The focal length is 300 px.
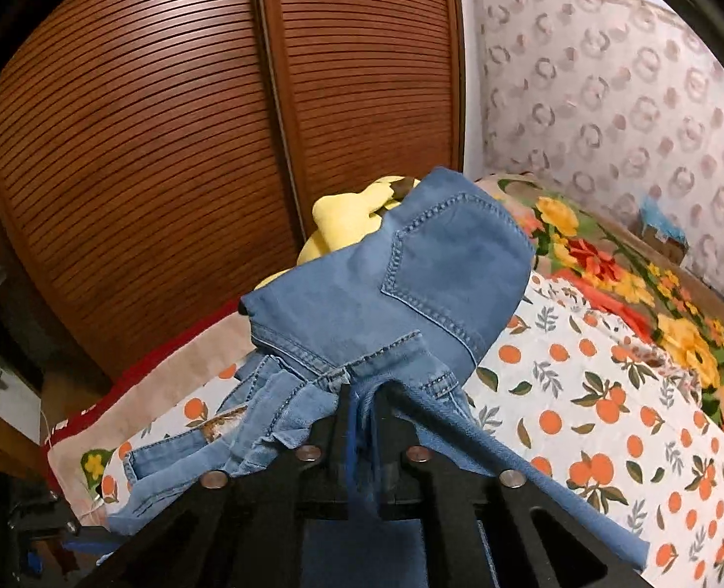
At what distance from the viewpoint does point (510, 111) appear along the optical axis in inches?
61.43

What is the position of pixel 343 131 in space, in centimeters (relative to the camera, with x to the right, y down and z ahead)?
(-4.6, -41.0, 70.9)

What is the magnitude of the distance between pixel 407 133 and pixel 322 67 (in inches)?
14.30

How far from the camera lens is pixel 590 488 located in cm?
17.1

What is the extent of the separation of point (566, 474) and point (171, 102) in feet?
2.506

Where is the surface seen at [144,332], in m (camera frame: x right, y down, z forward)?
(-0.482, 0.073, 0.570)

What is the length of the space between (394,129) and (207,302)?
2.257 feet

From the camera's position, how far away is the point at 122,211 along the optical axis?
17.46 inches

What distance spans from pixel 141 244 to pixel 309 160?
1.371 feet

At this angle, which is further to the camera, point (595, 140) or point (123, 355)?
point (595, 140)

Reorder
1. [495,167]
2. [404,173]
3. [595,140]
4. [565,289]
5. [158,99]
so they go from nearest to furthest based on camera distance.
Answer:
[158,99], [565,289], [404,173], [595,140], [495,167]

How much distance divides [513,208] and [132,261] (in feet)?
3.699

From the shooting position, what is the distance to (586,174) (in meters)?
1.378

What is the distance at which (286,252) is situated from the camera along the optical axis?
77.3 cm

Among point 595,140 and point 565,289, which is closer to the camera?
point 565,289

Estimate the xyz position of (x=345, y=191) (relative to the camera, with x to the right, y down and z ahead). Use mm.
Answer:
(-43, -273, 807)

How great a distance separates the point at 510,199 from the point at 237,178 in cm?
92.5

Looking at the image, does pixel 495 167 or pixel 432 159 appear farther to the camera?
pixel 495 167

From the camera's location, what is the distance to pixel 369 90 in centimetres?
69.3

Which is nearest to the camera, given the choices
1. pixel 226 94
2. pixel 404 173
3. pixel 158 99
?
pixel 158 99

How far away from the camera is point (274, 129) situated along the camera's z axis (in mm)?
599

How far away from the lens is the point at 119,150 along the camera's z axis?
0.389 meters

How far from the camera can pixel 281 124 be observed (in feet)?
1.953
